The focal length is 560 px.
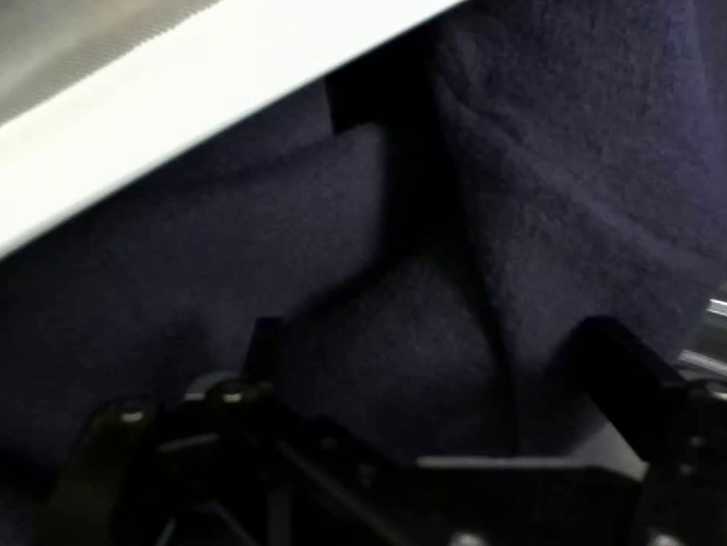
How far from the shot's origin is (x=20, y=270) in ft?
0.487

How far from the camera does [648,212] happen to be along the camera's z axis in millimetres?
154

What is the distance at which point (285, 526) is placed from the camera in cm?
9.8

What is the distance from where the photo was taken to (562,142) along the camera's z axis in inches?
5.75

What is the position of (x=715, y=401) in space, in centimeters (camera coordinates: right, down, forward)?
(7.0, 2.6, 11.6)

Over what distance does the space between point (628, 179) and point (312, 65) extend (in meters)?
0.088

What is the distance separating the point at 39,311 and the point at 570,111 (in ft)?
0.499

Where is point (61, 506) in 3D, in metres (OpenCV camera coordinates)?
(-0.046, 0.035, 0.081)

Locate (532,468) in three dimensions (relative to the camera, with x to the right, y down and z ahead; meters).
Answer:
(0.029, 0.033, 0.097)

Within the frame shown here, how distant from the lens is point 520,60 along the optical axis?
0.472 feet

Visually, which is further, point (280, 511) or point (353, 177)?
point (353, 177)

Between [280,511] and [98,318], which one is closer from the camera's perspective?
[280,511]

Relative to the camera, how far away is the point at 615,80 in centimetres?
14.4

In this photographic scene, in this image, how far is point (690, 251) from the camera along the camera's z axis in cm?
15.8

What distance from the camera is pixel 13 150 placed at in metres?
0.118

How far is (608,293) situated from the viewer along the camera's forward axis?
15.8 cm

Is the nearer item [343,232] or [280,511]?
[280,511]

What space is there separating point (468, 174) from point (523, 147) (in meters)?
0.015

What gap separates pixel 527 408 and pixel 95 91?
0.456 ft

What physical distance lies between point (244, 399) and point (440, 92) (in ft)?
0.302
